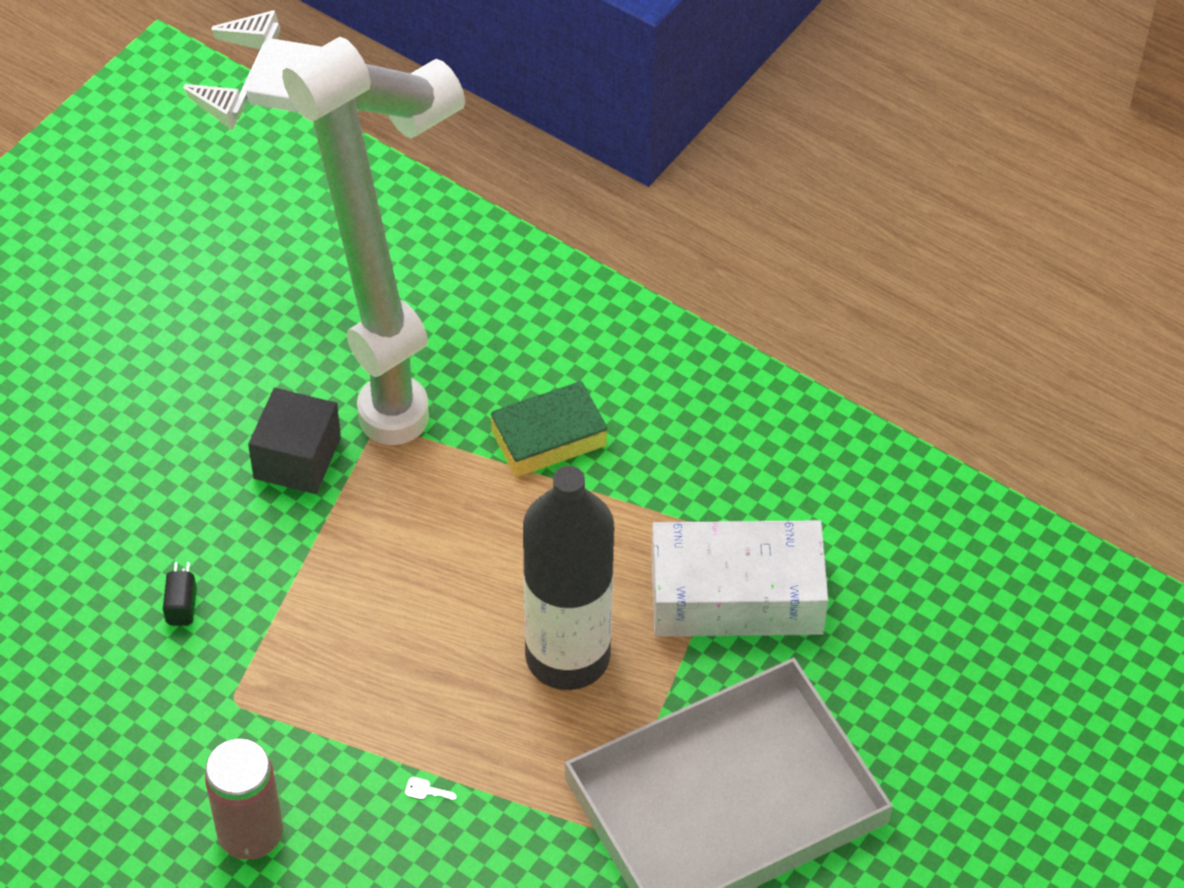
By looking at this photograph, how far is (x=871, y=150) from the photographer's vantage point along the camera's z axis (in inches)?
172.95

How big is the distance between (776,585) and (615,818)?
29.2cm

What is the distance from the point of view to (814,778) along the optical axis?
2.680m

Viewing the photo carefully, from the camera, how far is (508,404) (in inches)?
116.29

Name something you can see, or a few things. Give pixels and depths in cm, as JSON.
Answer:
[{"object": "plug", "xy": [180, 597], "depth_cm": 275.6}, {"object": "tray", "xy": [729, 787], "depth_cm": 267.3}]

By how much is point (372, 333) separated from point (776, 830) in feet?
2.159

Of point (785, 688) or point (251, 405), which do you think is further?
point (251, 405)

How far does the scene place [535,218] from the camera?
4.299 m

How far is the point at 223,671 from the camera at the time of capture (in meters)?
2.750

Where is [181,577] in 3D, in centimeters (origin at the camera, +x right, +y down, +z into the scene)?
(-42.3, 13.8, 277.0)

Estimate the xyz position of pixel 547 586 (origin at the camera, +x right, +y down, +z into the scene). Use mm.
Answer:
(-43, 137, 2593)

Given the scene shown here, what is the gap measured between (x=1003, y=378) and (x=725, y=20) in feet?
2.370

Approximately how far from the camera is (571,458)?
2912mm

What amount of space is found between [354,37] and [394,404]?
5.834 ft

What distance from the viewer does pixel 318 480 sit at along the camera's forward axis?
2.870 metres

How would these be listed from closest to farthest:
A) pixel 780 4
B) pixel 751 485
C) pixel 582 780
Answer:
pixel 582 780, pixel 751 485, pixel 780 4

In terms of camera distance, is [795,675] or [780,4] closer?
[795,675]

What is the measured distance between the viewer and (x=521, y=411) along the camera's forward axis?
290.4 cm
